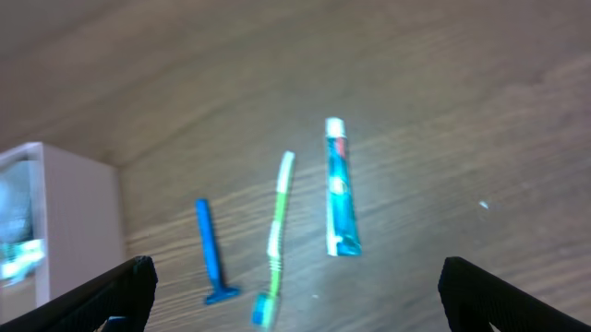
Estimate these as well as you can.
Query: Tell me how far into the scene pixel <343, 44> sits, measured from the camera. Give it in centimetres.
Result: About 38.0 centimetres
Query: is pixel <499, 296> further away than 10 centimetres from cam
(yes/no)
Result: No
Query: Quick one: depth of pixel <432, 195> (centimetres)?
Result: About 30.9 centimetres
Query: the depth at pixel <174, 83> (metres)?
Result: About 0.417 metres
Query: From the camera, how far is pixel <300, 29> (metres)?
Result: About 0.399 metres
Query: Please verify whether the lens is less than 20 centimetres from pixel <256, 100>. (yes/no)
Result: No
